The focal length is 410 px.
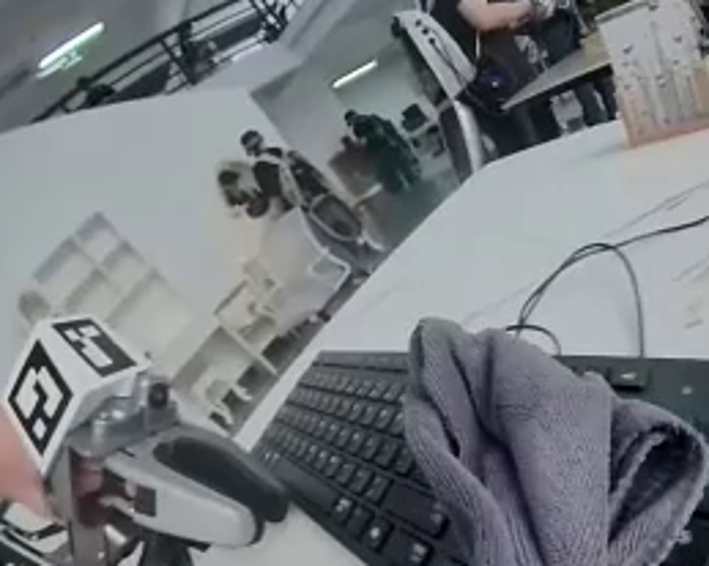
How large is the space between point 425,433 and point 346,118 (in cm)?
611.4

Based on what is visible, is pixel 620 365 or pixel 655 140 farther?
pixel 655 140

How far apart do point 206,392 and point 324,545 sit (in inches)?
131.59

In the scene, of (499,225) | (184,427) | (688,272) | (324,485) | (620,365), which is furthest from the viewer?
(499,225)

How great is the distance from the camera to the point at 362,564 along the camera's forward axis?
0.189m

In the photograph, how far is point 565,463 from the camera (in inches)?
3.37

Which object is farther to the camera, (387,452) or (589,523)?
(387,452)

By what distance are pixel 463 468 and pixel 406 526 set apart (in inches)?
3.81

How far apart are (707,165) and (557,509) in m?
0.318

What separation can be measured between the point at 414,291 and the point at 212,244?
3472 mm

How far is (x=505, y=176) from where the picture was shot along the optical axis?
58.0 cm

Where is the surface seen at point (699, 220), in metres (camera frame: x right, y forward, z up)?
(0.208, 0.201, 0.053)

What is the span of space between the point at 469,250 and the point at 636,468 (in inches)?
14.14

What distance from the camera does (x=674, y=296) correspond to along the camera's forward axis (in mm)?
169

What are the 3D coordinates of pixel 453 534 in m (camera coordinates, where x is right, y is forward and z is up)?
(0.033, 0.147, -0.102)

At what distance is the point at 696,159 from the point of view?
0.866ft

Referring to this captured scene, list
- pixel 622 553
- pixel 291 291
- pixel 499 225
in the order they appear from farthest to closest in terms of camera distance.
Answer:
pixel 291 291, pixel 499 225, pixel 622 553

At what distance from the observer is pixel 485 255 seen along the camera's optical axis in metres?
0.384

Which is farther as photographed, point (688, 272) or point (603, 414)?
point (688, 272)

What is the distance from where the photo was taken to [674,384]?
113 mm

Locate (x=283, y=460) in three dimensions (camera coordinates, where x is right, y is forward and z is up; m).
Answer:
(-0.063, 0.326, -0.135)

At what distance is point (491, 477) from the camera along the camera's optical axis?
9.5 cm

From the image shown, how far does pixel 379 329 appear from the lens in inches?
16.79
